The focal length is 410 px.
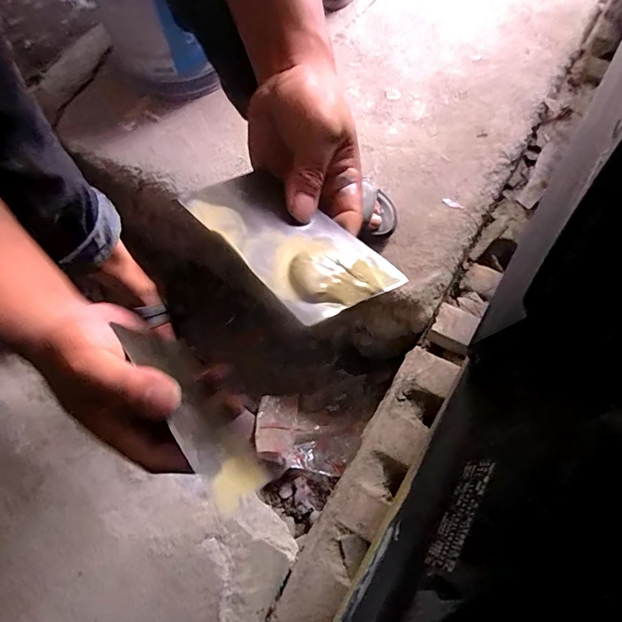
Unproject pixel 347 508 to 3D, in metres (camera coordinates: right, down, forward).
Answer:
(0.054, 0.288, 0.583)

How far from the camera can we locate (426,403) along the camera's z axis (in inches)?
25.68

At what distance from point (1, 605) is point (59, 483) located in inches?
5.91

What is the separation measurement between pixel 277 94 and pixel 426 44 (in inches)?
35.65

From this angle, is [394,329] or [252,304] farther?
[252,304]

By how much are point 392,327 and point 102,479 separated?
1.743ft

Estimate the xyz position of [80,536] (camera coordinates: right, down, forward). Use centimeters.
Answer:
(-31.3, 30.6, 52.9)

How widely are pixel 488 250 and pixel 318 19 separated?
2.101 ft

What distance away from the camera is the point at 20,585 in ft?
1.643

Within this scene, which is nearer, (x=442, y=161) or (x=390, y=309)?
(x=390, y=309)

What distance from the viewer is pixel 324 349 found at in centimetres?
87.7

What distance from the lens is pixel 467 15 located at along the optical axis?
1038 mm

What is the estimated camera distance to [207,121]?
0.872 meters

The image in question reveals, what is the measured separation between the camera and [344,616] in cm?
32.0

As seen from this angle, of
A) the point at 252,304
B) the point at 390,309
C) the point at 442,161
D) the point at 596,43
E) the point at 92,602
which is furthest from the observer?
the point at 596,43

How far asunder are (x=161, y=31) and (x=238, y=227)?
0.725 metres

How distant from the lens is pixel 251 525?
23.08 inches

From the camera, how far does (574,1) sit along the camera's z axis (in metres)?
1.042

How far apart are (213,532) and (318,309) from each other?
1.598 feet

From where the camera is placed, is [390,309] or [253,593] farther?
[390,309]

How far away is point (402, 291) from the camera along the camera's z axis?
706 mm

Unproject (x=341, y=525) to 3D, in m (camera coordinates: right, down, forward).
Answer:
(0.044, 0.310, 0.575)

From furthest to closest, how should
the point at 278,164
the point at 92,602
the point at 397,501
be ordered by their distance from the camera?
the point at 92,602 > the point at 397,501 > the point at 278,164
